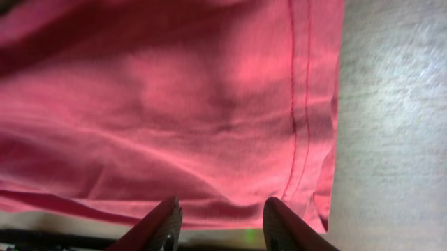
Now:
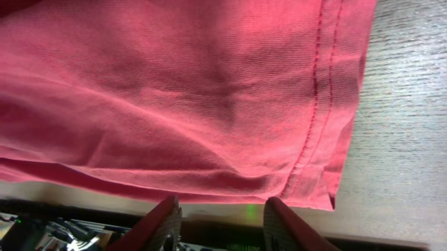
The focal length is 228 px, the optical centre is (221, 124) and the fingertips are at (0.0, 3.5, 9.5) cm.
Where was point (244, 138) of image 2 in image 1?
[234, 172]
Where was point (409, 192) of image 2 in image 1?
[398, 213]
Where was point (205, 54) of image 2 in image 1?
[194, 100]
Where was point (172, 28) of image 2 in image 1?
[165, 80]
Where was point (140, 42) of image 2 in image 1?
[136, 91]
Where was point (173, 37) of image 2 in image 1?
[166, 87]
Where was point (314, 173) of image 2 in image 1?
[303, 199]
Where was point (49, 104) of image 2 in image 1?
[51, 142]
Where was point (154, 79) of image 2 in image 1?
[149, 121]
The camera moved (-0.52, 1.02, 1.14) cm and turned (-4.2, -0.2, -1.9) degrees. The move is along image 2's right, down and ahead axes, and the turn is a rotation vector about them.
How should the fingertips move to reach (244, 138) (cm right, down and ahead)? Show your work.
Match in image 1: (234, 172)
Lens distortion: small
Without the rotation = (234, 172) rotated by (4.2, 0.2, 1.9) degrees = (233, 155)
Parallax in y = 155 − 138 = 17 px
Pixels from centre = 155 − 124 = 31 px
Depth = (focal length × move down − pixels from centre × move ahead) / parallax = (228 × 1.02 − 31 × 1.14) / 17 = (232.56 − 35.34) / 17 = 197.22 / 17 = 11.6 cm
Right of the camera = (x − centre x) × depth / focal length = (244 − 221) × 11.6 / 228 = 1.2 cm
Down from the camera = (y − centre y) × depth / focal length = (138 − 124) × 11.6 / 228 = 0.7 cm
From the fingertips = (right, down, depth) − fingertips = (1.2, 0.7, 11.6) − (0.0, 3.5, 9.5) = (1.2, -2.8, 2.1) cm
Between the fingers? no
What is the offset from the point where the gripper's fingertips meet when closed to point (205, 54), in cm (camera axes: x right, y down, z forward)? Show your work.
Match in image 1: (194, 100)
Lens distortion: small
Without the rotation = (194, 100) rotated by (4.2, 0.2, 1.9) degrees = (196, 82)
Parallax in y = 82 − 54 = 28 px
Pixels from centre = 82 − 124 = -42 px
Depth = (focal length × move down − pixels from centre × move ahead) / parallax = (228 × 1.02 − (-42) × 1.14) / 28 = (232.56 − (-47.88)) / 28 = 280.44 / 28 = 10.0 cm
Right of the camera = (x − centre x) × depth / focal length = (205 − 221) × 10.0 / 228 = -0.7 cm
Down from the camera = (y − centre y) × depth / focal length = (54 − 124) × 10.0 / 228 = -3.1 cm
From the fingertips = (right, down, depth) − fingertips = (-0.7, -3.1, 10.0) − (0.0, 3.5, 9.5) = (-0.7, -6.6, 0.5) cm
Between the fingers? no
